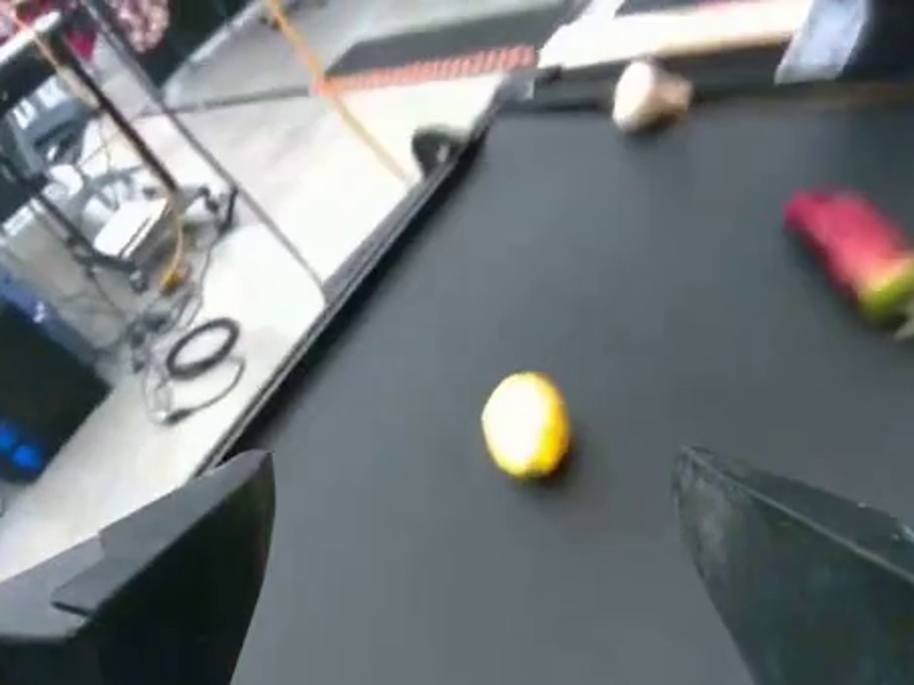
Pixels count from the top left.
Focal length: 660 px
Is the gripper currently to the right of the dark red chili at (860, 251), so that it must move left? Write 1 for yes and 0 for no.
0
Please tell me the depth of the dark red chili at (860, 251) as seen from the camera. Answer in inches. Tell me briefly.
Maybe 15.0 in.
